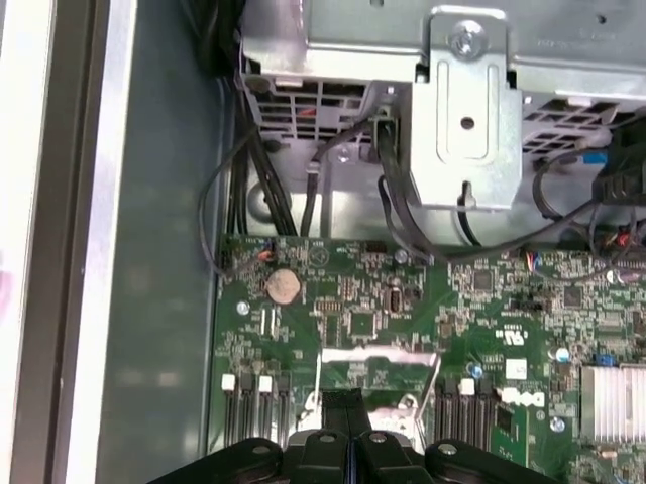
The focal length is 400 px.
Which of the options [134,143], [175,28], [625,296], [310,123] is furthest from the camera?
[625,296]

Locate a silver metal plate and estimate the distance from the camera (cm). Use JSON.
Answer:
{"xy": [382, 354], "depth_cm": 24.2}

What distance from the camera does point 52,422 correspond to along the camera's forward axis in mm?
90

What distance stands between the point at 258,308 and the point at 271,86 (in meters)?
0.13

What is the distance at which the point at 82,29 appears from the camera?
0.10 meters

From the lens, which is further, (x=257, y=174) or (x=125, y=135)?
(x=257, y=174)

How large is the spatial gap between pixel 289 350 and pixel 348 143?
0.14m

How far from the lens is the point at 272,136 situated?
25.1 centimetres

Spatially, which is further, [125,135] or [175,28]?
[175,28]

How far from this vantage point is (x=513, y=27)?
0.569ft

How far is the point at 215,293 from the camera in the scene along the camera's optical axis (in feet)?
0.79

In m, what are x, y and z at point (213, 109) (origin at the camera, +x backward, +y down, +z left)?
(-0.223, -0.076, 0.060)

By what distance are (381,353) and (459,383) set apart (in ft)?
0.16

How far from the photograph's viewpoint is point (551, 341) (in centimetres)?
24.7

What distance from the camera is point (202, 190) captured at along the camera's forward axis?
205 millimetres

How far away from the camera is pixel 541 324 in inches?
9.74

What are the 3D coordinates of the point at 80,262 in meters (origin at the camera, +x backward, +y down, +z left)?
(-0.094, 0.004, 0.057)

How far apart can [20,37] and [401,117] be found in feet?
0.81
